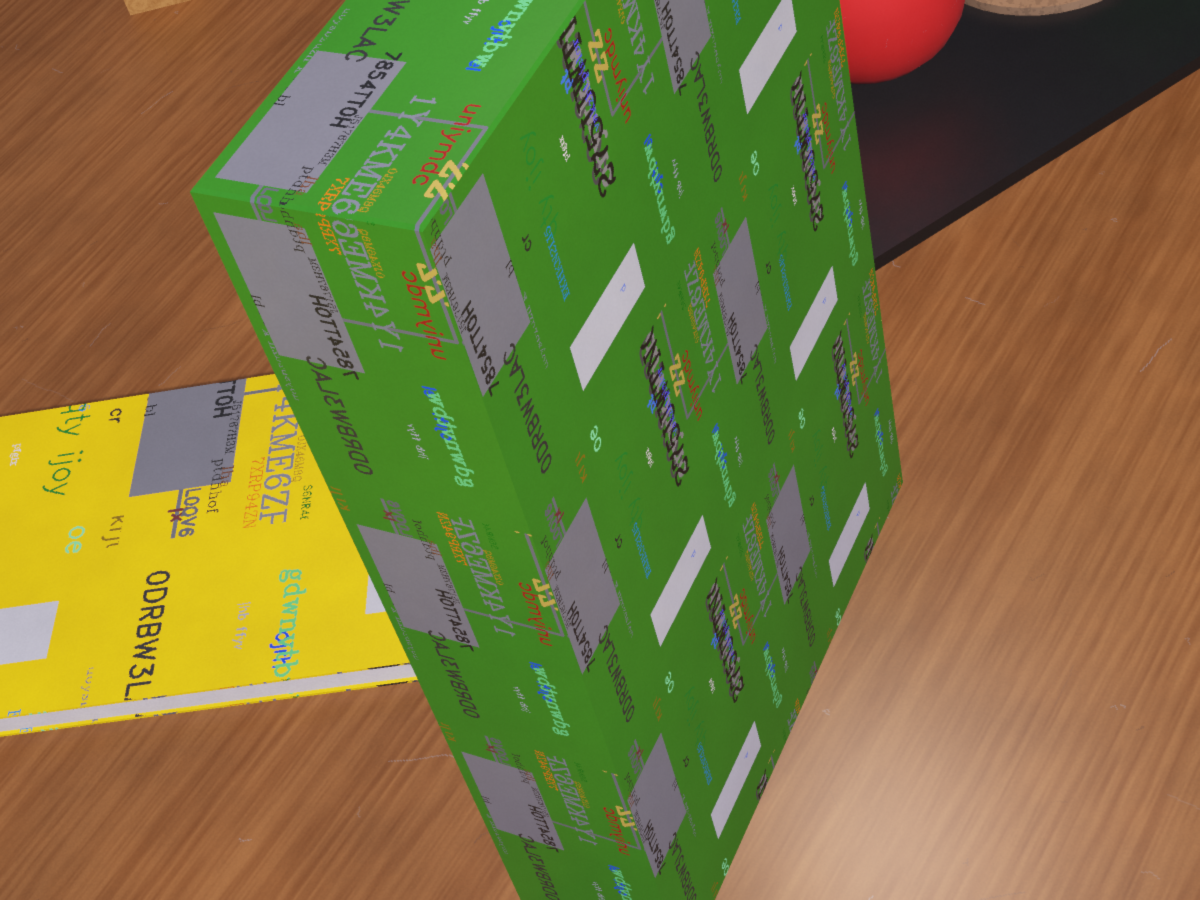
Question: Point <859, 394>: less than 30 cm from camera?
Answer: No

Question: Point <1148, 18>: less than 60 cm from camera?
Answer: No

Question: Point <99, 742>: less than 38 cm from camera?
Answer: No

